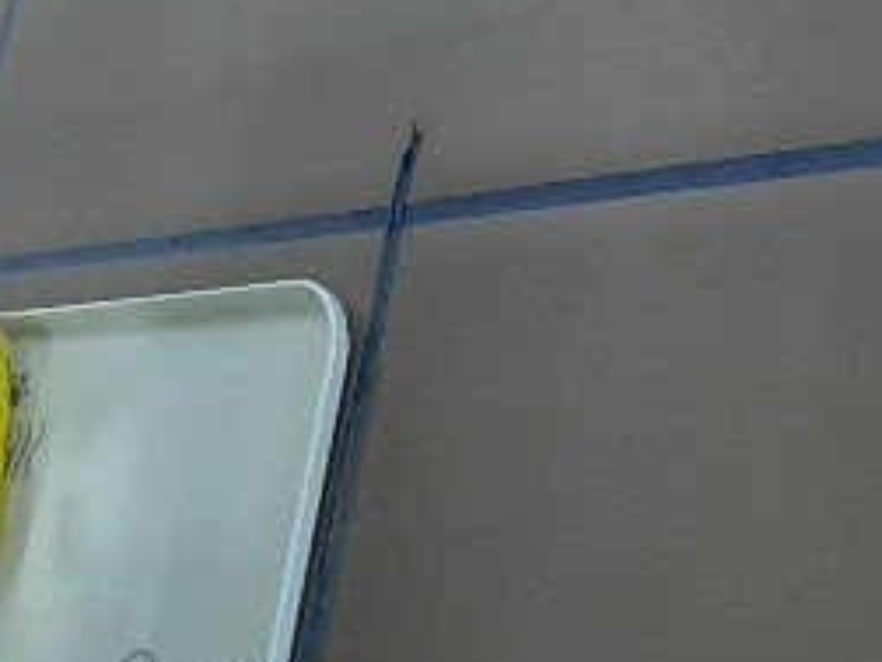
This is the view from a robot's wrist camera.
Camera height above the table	402 millimeters
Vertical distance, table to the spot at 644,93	0 millimeters
